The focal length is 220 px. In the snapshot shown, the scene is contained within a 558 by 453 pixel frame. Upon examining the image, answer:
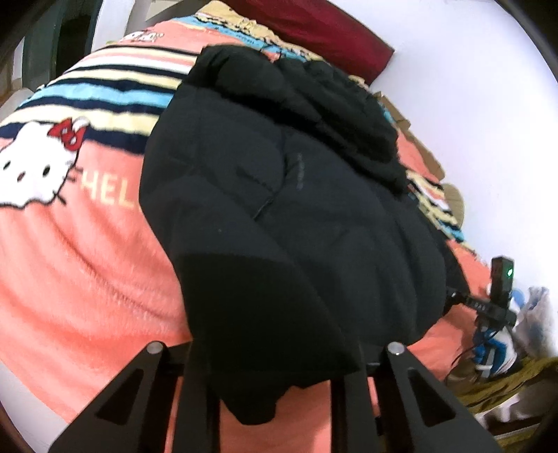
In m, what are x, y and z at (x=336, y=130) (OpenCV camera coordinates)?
(0.084, -0.148, 0.271)

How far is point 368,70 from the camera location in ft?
4.302

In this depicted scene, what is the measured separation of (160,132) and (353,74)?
1.894 meters

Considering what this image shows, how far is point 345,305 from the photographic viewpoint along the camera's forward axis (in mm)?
145

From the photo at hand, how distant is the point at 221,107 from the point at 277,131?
73 mm

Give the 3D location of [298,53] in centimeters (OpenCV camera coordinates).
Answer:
(13.5, -118.2, 102.0)

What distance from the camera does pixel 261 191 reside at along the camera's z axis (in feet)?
0.534

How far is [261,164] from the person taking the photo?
17.7 cm

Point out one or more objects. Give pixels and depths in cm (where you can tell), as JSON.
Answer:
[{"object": "black gadget", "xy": [500, 285]}, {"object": "big black puffy jacket", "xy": [279, 194], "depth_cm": 16.8}, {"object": "white cartoon cat", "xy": [31, 167]}, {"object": "pink blanket", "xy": [87, 261]}, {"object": "dark red pillow", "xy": [324, 27]}]

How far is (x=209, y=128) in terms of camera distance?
0.175 m

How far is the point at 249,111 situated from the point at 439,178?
3.684ft

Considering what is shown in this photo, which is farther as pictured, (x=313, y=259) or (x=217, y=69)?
(x=217, y=69)

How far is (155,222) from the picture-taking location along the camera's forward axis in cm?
12.5

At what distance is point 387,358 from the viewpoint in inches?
2.51

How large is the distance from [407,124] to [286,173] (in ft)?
4.677

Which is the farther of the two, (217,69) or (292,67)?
(292,67)

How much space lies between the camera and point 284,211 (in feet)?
0.532

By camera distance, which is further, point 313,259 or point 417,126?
point 417,126
